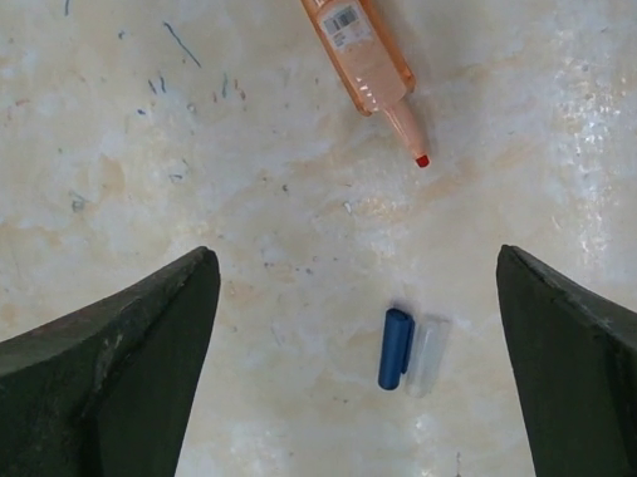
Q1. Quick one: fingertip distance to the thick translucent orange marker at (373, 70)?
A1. 96 mm

